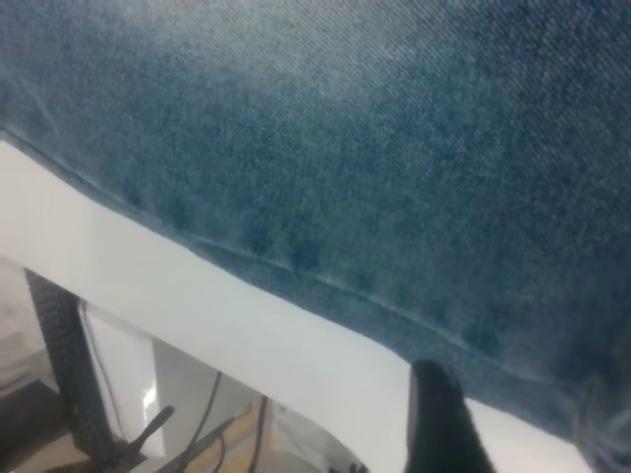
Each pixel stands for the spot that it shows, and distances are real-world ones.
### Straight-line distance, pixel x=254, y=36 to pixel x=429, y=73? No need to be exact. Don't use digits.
five centimetres

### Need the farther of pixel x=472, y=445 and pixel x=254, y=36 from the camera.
pixel x=254, y=36

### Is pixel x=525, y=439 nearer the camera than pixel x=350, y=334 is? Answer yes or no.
yes

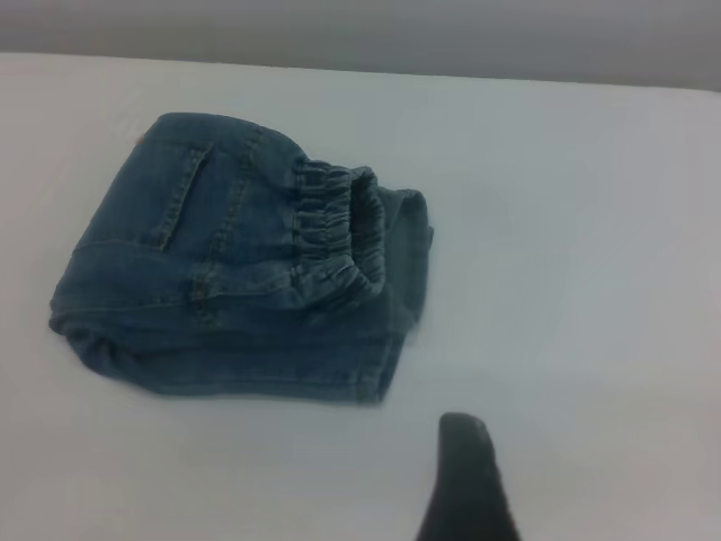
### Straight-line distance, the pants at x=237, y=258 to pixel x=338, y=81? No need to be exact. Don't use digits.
thirty-seven centimetres

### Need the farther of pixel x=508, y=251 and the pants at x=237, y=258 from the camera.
pixel x=508, y=251

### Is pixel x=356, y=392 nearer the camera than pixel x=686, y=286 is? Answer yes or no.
yes

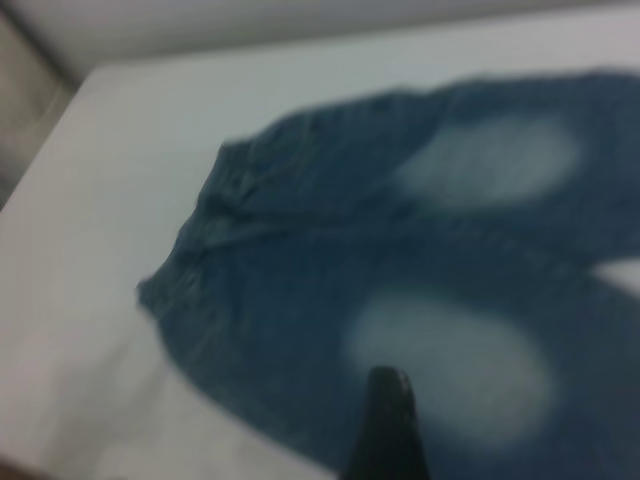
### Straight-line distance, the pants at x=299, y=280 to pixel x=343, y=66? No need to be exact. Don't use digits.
thirty-two centimetres

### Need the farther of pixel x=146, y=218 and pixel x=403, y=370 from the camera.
pixel x=146, y=218

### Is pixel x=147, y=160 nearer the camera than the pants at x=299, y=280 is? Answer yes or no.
no

